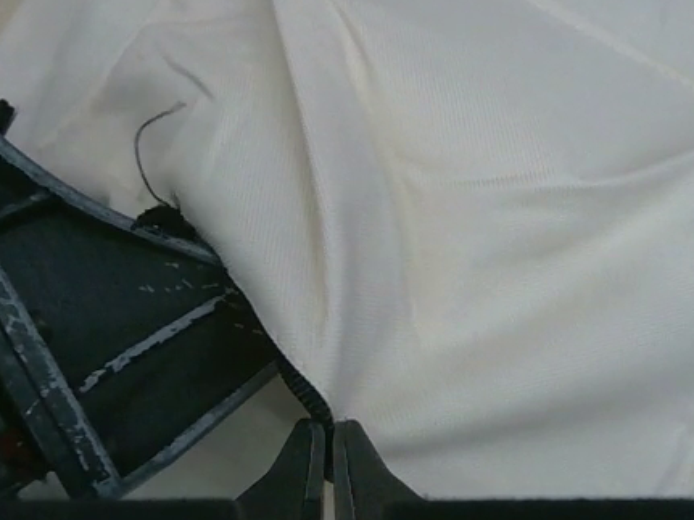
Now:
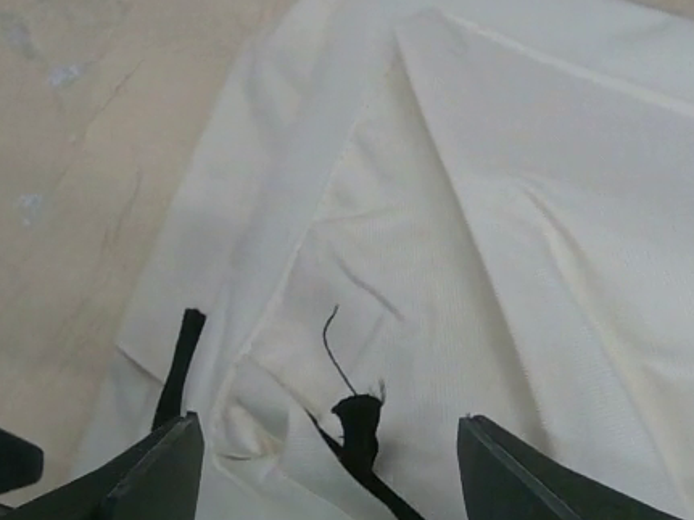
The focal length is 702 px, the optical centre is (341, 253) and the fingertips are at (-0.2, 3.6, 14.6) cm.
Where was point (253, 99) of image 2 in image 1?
out of view
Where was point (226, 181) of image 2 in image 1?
out of view
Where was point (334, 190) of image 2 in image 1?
out of view
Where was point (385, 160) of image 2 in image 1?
out of view
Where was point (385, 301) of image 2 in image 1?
[199, 94]
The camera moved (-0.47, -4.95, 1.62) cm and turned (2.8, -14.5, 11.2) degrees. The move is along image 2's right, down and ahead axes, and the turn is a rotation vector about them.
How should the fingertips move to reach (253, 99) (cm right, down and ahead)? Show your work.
Match in image 1: out of view, so can't triangulate
Depth by eye ~ 29.8 cm
Right of the camera = (x - centre x) * depth / focal length = (253 - 341) * 29.8 / 702 = -3.7 cm
Down from the camera = (y - centre y) * depth / focal length = (99 - 253) * 29.8 / 702 = -6.5 cm
Offset = (right, down, depth) - fingertips = (-3.7, -6.5, 29.8) - (-0.2, 3.6, 14.6) = (-3.5, -10.1, 15.2) cm
Would closing now pinch that exact spot? no
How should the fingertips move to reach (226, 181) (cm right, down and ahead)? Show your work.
Match in image 1: out of view, so can't triangulate
Depth by eye ~ 28.8 cm
Right of the camera = (x - centre x) * depth / focal length = (226 - 341) * 28.8 / 702 = -4.7 cm
Down from the camera = (y - centre y) * depth / focal length = (181 - 253) * 28.8 / 702 = -3.0 cm
Offset = (right, down, depth) - fingertips = (-4.7, -3.0, 28.8) - (-0.2, 3.6, 14.6) = (-4.5, -6.6, 14.2) cm
Would closing now pinch that exact spot? no
